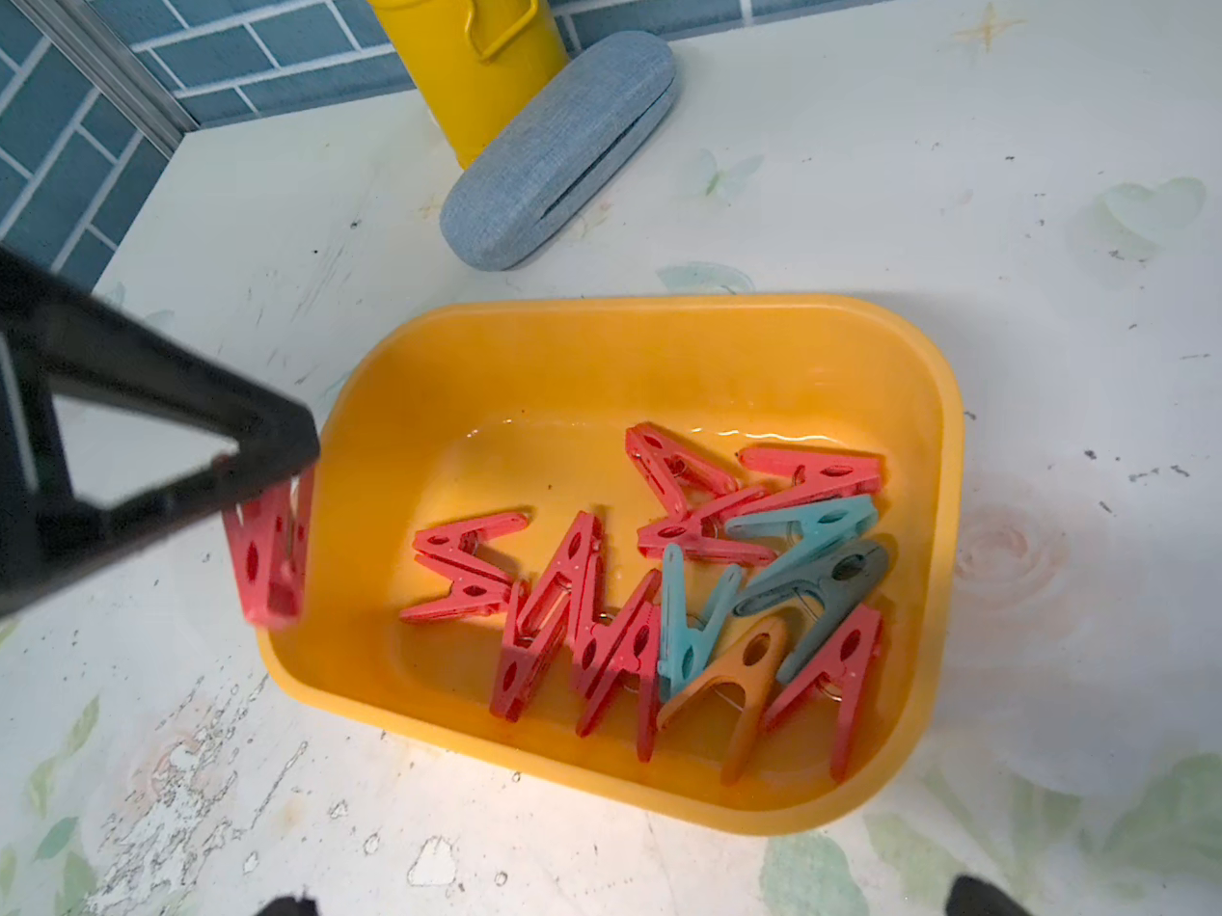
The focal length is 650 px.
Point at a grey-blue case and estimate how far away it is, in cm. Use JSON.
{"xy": [583, 124], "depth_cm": 35.4}
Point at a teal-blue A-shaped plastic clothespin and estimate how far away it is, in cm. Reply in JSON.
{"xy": [687, 647], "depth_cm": 24.9}
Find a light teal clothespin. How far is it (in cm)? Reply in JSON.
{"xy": [828, 522], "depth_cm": 25.9}
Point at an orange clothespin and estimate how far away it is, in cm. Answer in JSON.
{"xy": [745, 666], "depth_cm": 23.9}
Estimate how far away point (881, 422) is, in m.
0.252
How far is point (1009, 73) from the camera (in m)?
0.320
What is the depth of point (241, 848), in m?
0.296
